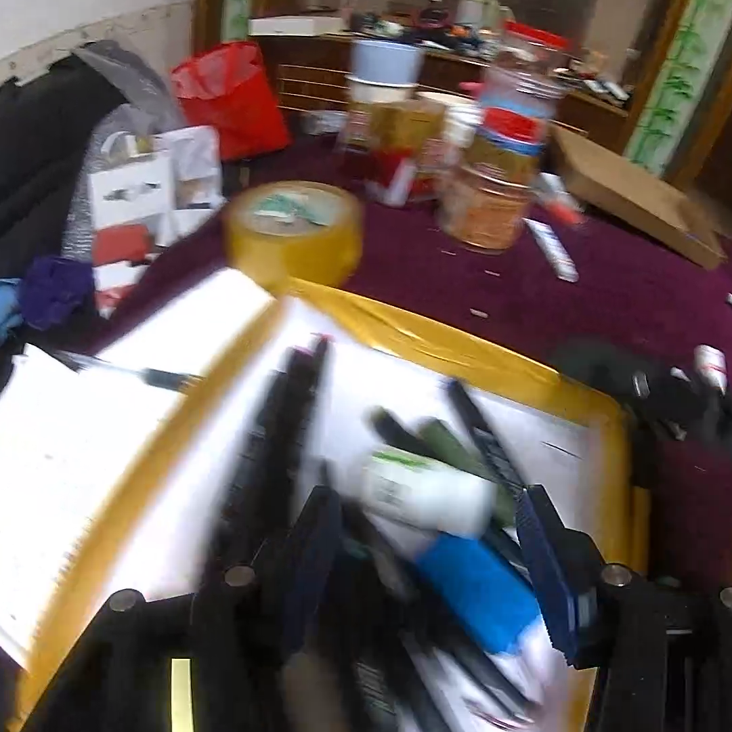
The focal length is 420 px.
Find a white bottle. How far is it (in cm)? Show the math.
Location: (405, 487)
Edge pixels: (361, 474), (490, 514)
Apparent span = √((490 - 361)² + (514 - 474)²) = 135 px
Actual span ≈ 6.4 cm
Depth = focal length · actual span / apparent span = 420 · 6.4 / 135 = 19.9 cm
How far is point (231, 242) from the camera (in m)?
0.286
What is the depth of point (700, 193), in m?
3.685
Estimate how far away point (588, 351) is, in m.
0.159
